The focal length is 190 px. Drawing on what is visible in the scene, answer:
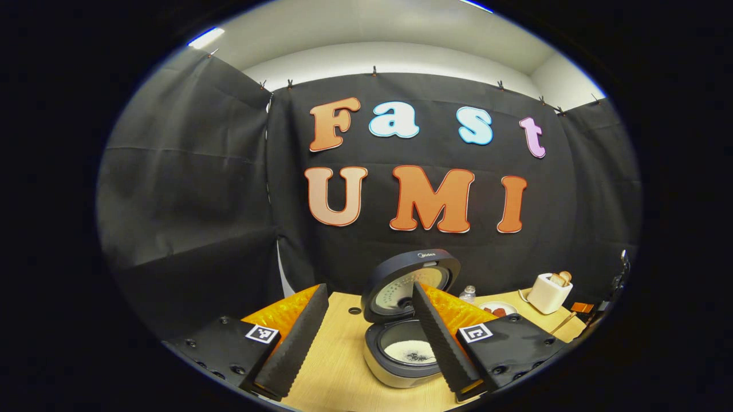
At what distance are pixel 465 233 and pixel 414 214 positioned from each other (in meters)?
0.259

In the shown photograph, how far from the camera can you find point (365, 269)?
0.869 meters

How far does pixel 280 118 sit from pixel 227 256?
0.872m

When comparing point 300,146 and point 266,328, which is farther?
point 300,146

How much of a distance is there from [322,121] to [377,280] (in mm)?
870

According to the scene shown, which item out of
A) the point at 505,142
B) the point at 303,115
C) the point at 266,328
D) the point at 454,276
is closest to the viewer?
the point at 266,328

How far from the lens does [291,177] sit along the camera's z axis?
36.15 inches

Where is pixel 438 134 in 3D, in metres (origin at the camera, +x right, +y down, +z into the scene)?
(0.324, -0.387, 0.725)

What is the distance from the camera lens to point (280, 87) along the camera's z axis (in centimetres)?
83.8

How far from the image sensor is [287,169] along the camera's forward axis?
90.5 cm

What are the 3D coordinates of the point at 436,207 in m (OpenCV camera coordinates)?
(0.299, -0.008, 0.747)

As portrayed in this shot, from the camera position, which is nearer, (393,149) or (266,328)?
(266,328)

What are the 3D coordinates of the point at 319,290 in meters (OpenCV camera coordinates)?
(-0.039, 0.076, 0.133)

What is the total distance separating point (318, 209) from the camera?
88.8 centimetres

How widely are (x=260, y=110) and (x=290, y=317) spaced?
1160mm

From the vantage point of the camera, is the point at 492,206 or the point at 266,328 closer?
the point at 266,328

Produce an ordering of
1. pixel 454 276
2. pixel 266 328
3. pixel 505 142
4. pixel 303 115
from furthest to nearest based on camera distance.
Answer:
pixel 303 115
pixel 505 142
pixel 454 276
pixel 266 328

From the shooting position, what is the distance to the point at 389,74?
0.741 meters

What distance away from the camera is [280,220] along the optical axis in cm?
93.2

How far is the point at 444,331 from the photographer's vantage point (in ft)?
0.233

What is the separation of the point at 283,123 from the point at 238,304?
109.4 cm

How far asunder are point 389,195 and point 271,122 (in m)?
0.834

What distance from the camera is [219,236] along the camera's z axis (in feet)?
1.796
